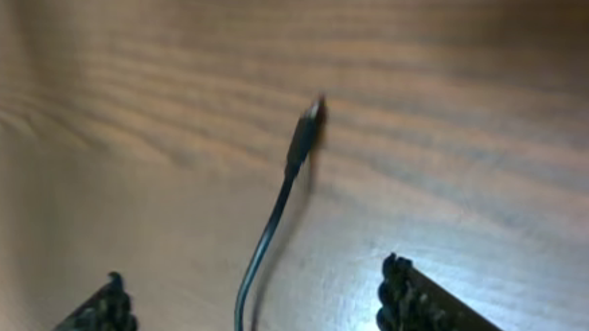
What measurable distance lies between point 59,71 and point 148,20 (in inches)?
4.17

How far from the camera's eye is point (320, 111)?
210mm

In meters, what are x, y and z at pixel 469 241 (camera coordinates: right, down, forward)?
(0.068, 0.030, 0.182)

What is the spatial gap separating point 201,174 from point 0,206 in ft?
0.851

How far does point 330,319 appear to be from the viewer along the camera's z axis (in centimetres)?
21.5

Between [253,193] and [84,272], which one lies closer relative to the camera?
[253,193]

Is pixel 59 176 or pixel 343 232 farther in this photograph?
pixel 59 176

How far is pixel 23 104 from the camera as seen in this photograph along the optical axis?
348 mm

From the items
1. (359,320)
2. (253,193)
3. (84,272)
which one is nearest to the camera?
(359,320)

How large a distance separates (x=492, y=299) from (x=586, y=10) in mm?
109

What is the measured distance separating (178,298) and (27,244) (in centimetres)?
18.6

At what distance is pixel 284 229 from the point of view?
0.735 ft

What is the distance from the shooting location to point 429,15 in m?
0.183

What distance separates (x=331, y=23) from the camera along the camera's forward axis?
8.03 inches

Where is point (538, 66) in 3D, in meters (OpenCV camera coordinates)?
(0.087, -0.036, 0.166)

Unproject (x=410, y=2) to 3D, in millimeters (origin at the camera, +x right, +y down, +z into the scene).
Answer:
(48, -68, 186)

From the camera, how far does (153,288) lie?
27.7 centimetres

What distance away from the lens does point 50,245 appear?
340 mm

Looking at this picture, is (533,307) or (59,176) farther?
(59,176)

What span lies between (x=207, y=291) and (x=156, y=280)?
4.4cm

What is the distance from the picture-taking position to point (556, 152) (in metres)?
0.165

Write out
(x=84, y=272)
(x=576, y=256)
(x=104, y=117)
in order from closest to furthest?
(x=576, y=256) → (x=104, y=117) → (x=84, y=272)

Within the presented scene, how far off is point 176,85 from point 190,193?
0.214 feet
